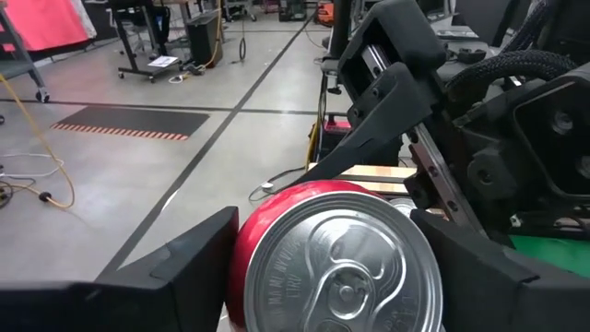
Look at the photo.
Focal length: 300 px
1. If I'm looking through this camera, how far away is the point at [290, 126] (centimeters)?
Roughly 253.4 cm from the viewpoint.
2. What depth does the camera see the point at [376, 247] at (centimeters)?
Maybe 8.0 cm.
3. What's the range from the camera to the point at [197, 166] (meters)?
It's about 2.142 m away.
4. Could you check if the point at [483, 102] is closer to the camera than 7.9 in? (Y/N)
Y
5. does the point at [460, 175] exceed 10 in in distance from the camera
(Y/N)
N
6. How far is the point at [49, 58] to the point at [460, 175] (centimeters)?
That's roughly 541.5 cm.
